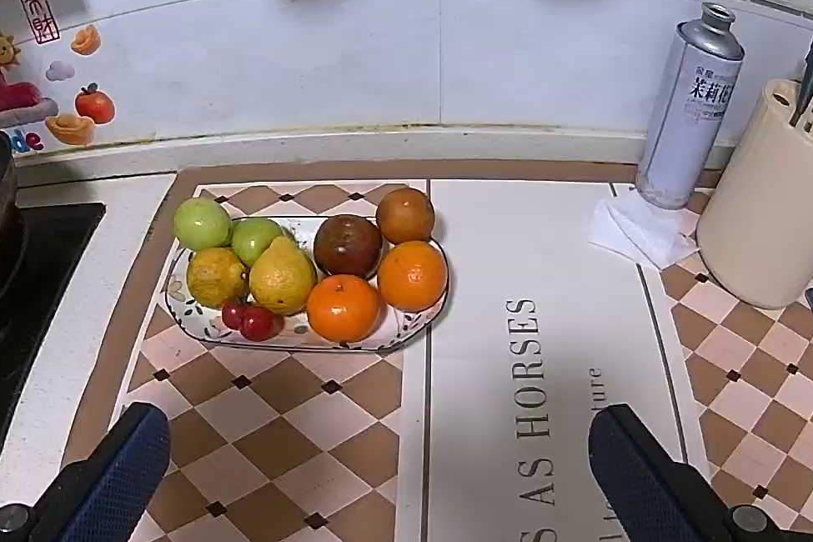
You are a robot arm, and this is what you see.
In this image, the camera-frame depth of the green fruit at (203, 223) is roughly 48.5 centimeters.
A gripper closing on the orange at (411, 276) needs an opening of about 6.0 centimeters.
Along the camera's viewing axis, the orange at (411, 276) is 43.9 centimeters out.
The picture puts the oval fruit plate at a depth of 47.8 centimeters.
